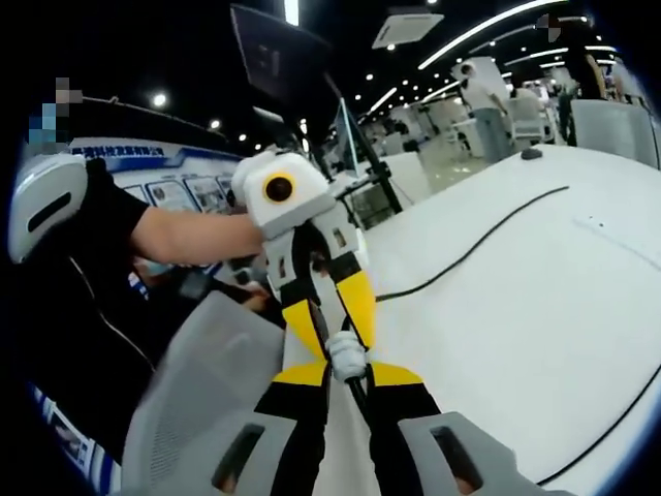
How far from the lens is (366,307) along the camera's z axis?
0.14 metres

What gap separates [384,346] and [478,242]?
24.5 cm

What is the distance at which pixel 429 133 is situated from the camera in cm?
470.4

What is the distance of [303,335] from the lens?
135mm

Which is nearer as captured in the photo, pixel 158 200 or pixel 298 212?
pixel 298 212

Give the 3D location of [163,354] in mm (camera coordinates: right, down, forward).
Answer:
(-261, 147, 224)

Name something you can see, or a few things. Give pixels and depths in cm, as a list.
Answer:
- gland (348, 354): 10.9 cm

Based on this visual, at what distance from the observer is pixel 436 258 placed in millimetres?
367

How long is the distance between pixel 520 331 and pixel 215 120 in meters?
4.00

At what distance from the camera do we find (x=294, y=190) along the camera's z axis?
0.590ft

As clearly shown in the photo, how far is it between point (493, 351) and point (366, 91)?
542.9 centimetres

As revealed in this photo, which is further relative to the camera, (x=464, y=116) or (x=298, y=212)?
(x=464, y=116)

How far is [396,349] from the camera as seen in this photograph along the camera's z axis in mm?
252

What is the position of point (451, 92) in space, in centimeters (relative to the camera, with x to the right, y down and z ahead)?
(269.8, -390.2, 359.2)

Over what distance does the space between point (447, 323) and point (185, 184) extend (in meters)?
3.10

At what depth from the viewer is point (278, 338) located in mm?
399

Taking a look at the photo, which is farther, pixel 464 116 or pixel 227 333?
pixel 464 116

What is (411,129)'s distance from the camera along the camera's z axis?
4.72m
